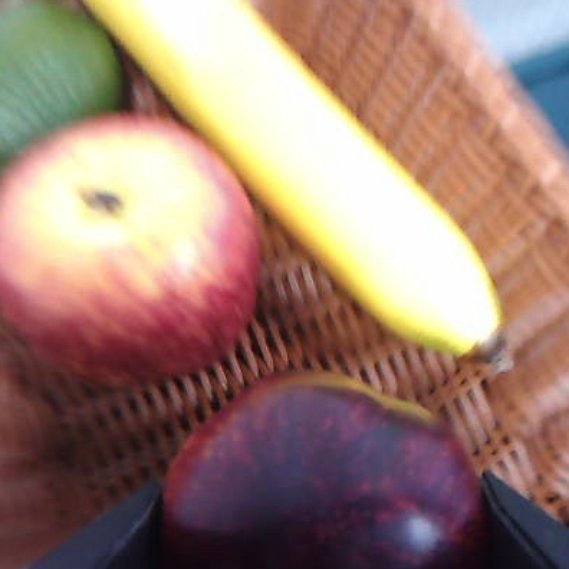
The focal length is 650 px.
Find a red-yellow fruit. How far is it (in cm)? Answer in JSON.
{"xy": [119, 244], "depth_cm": 15.3}
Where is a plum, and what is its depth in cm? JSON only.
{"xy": [321, 532], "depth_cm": 9.3}
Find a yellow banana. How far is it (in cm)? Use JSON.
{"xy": [313, 181], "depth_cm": 19.3}
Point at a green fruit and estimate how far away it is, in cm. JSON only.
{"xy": [5, 101], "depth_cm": 18.8}
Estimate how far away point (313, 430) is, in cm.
10.2
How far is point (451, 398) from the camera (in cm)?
21.0
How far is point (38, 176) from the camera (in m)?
0.163
